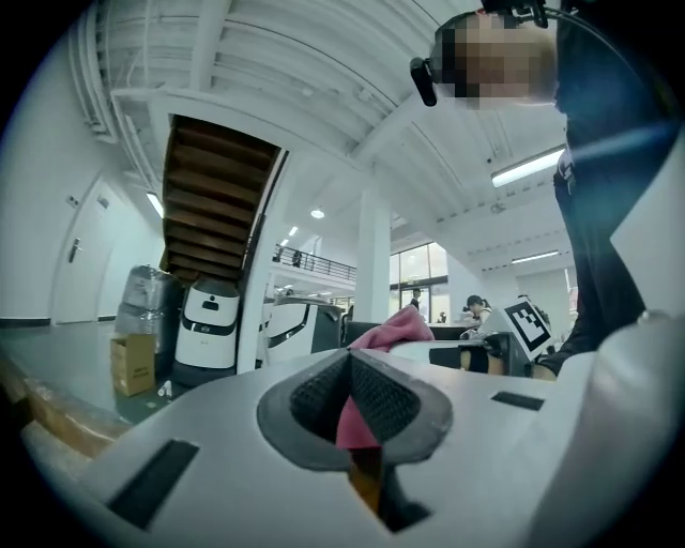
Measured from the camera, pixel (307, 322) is 144cm away.
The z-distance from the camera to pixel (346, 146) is 147cm.
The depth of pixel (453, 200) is 208cm.
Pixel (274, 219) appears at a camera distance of 117cm.
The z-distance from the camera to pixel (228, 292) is 146cm.
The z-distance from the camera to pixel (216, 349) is 123cm.
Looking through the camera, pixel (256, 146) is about 135cm away.
